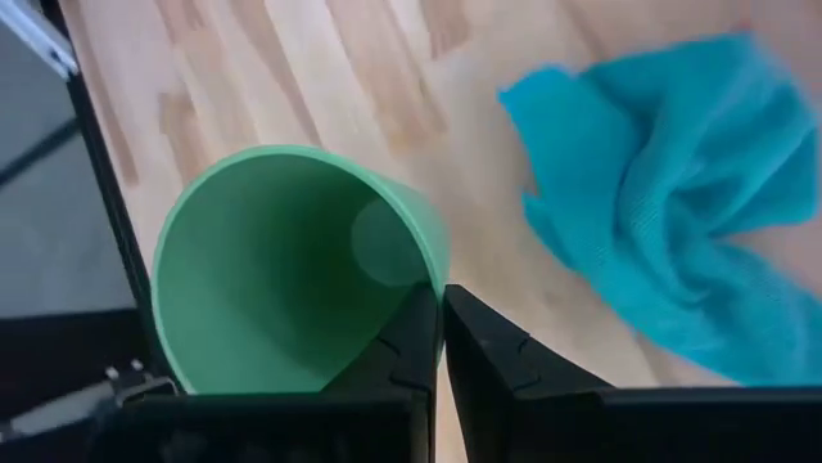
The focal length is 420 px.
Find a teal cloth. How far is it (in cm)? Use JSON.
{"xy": [669, 136], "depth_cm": 18.1}
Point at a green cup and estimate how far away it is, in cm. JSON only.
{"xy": [301, 239], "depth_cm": 16.7}
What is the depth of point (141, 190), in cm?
35.0
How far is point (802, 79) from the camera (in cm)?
22.5
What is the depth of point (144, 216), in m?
0.35
